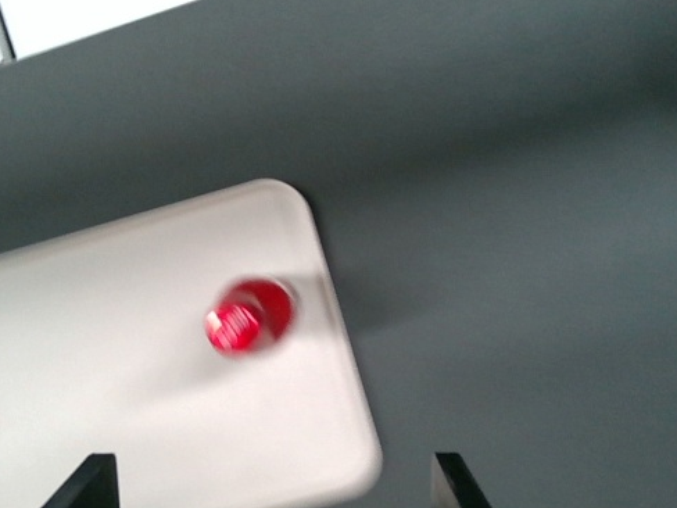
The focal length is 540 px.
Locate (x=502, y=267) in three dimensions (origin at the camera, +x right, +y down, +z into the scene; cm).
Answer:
(13.8, 1.1, 46.0)

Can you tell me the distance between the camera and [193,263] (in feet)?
1.458

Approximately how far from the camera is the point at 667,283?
469mm

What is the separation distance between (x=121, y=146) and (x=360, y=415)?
304 mm

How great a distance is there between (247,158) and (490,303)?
0.238 m

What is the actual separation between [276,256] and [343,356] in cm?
10.0

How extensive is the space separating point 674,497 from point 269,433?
13.79 inches

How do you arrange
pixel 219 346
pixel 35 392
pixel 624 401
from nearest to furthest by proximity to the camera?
pixel 219 346 → pixel 35 392 → pixel 624 401

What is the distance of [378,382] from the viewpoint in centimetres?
45.0

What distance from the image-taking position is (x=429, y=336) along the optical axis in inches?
17.86

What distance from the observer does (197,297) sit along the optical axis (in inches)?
17.45

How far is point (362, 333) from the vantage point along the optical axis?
451mm

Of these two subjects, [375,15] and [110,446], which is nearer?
[110,446]

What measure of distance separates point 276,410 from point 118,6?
0.383m

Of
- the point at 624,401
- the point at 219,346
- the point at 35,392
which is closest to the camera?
the point at 219,346

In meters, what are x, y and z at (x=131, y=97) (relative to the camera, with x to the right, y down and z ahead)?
(-0.176, -0.133, 0.448)

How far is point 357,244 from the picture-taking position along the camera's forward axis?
45.3cm

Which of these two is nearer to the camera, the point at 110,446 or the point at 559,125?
the point at 110,446

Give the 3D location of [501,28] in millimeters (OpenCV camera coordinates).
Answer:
(137, -190, 468)

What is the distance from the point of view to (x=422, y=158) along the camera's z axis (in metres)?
0.459

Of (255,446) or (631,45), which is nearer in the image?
(255,446)

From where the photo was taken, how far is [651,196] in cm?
47.0

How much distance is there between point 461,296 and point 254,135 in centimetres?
22.1
